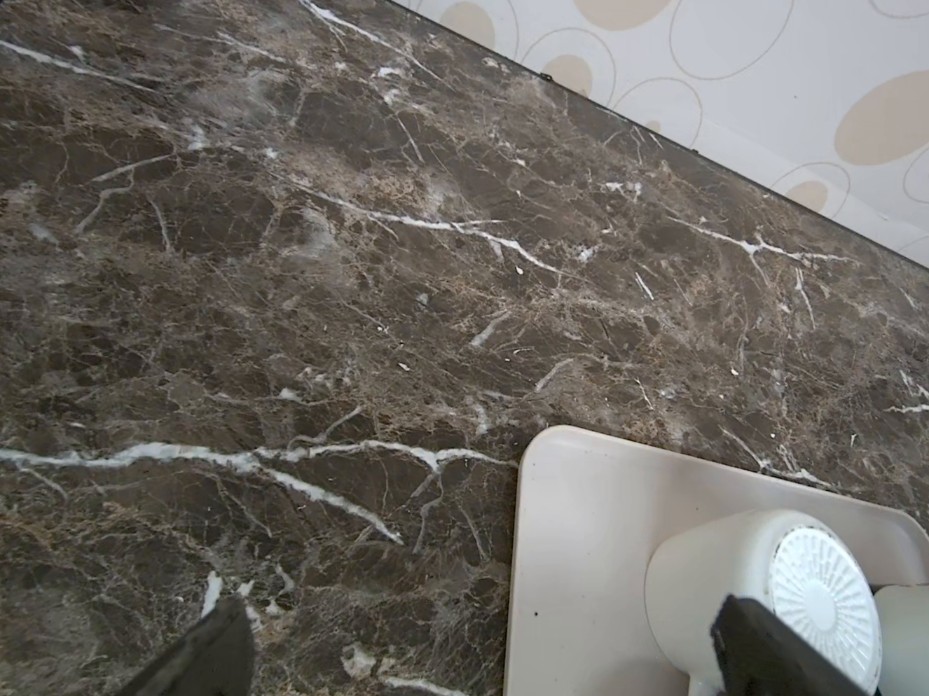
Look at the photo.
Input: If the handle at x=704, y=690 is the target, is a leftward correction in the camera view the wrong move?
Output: Yes
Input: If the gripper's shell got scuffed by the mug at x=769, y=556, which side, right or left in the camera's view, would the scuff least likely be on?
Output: Left
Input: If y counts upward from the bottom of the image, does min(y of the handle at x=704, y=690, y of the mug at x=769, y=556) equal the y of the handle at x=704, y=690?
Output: Yes
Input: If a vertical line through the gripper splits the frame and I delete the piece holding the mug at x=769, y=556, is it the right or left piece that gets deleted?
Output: Right
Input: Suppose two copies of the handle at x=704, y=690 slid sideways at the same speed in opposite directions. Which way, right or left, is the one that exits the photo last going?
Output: Left
